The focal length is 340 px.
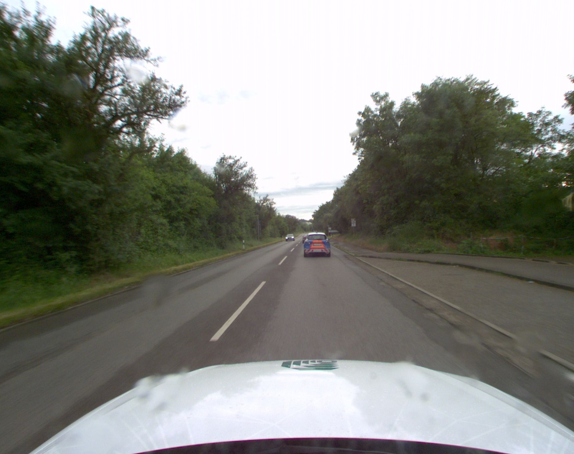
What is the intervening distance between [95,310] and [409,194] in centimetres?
2658

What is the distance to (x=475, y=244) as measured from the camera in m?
18.2

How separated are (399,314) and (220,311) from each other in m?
3.49

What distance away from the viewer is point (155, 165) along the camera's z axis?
31106 millimetres

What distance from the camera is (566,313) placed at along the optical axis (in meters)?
5.59

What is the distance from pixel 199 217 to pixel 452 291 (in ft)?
88.0

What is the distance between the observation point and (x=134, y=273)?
50.7ft

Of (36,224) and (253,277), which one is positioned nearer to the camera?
(253,277)

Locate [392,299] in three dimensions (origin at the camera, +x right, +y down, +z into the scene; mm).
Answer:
(2383, 1617, 7492)

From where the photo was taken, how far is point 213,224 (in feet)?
114

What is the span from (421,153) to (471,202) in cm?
448

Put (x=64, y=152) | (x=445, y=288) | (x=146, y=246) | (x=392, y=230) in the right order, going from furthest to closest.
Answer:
(x=392, y=230)
(x=146, y=246)
(x=64, y=152)
(x=445, y=288)

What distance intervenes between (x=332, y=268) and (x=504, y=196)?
1320 centimetres

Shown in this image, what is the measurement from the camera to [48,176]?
1168 cm

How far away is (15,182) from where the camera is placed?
40.3 feet

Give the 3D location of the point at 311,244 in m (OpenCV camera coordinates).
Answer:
(1.56, 1.08, 20.58)

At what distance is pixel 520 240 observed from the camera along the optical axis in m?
17.9

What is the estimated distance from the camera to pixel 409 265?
14346mm

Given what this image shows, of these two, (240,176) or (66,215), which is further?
(240,176)

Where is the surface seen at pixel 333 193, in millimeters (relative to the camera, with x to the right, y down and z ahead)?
(8642, -6053, 61766)

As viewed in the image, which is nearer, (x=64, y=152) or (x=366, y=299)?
(x=366, y=299)

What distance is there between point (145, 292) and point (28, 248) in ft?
15.7

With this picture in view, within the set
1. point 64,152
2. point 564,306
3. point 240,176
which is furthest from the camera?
point 240,176
